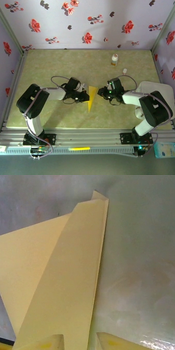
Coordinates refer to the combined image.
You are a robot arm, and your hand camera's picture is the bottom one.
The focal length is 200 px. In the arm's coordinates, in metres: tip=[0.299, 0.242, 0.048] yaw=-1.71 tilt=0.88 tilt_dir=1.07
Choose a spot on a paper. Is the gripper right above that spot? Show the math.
Paper: pixel (64, 295)
Spot straight below the gripper: (125, 319)
Gap right in the image: about -0.042 m
Gap up in the image: about 0.008 m
Image right, in the arm's axes = (cos(yaw), sin(yaw)) = (cos(-1.71), sin(-1.71)) = (-0.139, -0.990)
Image up, in the arm's axes = (-sin(yaw), cos(yaw)) = (0.990, -0.139)
Move = gap right * image right + gap up * image up = -0.042 * (-0.139, -0.990) + 0.008 * (0.990, -0.139) = (0.014, 0.040) m
New position = tip + move = (0.299, 0.242) + (0.014, 0.040) = (0.313, 0.282) m
Length of the move = sqrt(0.014^2 + 0.040^2) = 0.042 m
Lined up (within 0.02 m)? 0.042 >= 0.02, so no
